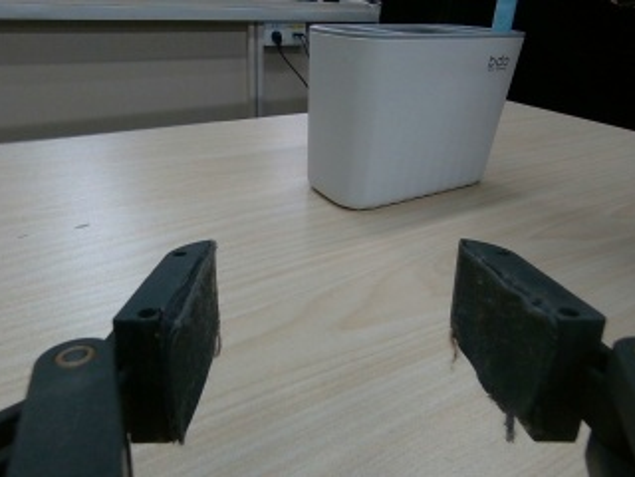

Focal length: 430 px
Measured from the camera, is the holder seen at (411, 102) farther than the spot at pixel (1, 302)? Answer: Yes
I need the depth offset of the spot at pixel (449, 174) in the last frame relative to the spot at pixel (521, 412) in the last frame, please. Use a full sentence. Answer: The camera's distance to the spot at pixel (449, 174) in the last frame is greater than its distance to the spot at pixel (521, 412) in the last frame by 25.1 cm.
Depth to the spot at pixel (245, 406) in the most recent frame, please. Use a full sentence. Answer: The z-distance from the camera to the spot at pixel (245, 406) in the most recent frame is 15.5 cm.
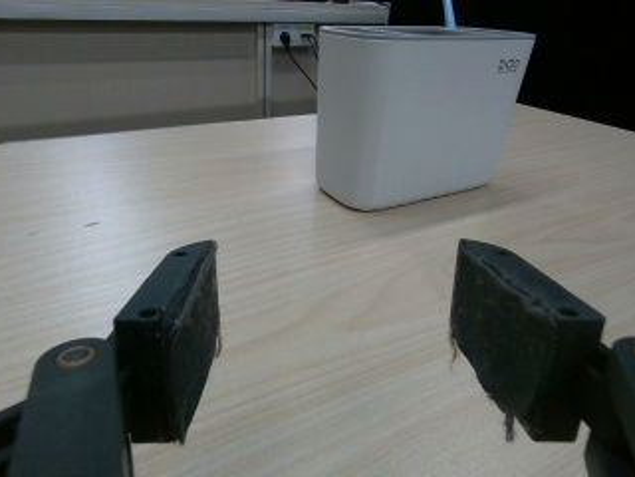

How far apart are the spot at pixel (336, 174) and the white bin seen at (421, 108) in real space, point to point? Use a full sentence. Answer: The Euclidean distance from the spot at pixel (336, 174) to the white bin seen at (421, 108) measures 7.0 cm.
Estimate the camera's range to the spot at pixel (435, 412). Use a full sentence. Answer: The range from the camera to the spot at pixel (435, 412) is 16.0 cm.
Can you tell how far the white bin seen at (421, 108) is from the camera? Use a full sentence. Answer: The estimated depth of the white bin seen at (421, 108) from the camera is 27.6 cm.
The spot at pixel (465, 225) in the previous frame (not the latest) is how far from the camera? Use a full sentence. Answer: The picture puts the spot at pixel (465, 225) in the previous frame (not the latest) at a depth of 29.4 cm.
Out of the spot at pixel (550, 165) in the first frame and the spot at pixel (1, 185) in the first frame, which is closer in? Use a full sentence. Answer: Between the spot at pixel (550, 165) in the first frame and the spot at pixel (1, 185) in the first frame, the lens is nearest to the spot at pixel (1, 185) in the first frame.
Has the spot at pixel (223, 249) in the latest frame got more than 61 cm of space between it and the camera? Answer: No
